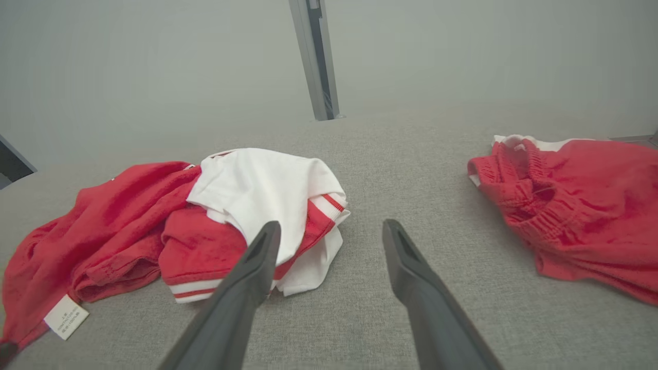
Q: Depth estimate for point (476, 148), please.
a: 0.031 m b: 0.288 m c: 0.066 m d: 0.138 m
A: b
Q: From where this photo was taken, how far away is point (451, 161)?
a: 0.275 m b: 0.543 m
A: a
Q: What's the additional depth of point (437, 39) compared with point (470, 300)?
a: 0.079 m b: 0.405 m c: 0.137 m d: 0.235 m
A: b
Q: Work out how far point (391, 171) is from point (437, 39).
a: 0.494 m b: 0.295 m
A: a
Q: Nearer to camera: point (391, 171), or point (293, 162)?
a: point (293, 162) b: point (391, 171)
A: a
